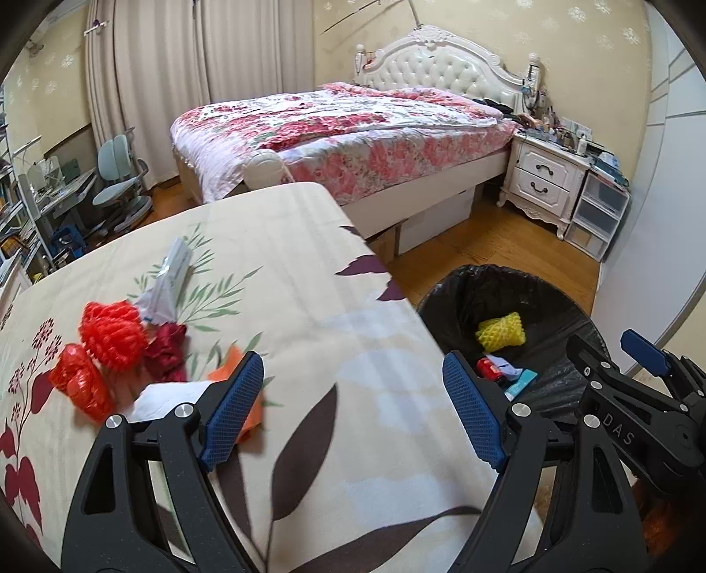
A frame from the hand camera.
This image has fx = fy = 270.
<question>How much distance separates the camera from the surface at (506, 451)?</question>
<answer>57 millimetres</answer>
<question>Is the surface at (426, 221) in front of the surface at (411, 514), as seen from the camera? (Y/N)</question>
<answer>N</answer>
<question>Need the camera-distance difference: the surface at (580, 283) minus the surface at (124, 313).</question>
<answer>962 millimetres</answer>
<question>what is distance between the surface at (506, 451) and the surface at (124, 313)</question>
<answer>233 millimetres</answer>
